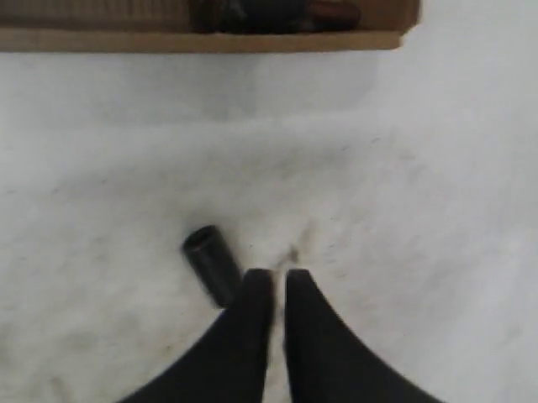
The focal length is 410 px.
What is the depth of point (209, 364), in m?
0.071
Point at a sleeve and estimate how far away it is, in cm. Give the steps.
Location: (211, 264)
Endpoints: (197, 277), (232, 257)
Apparent size = √((232 − 197)² + (277 − 257)²) = 40 px
Real size ≈ 1.8 cm
Distance = focal length × real size ÷ apparent size = 410 × 1.8 ÷ 40 = 18.4 cm
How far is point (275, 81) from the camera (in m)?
0.199
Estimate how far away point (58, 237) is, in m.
0.170
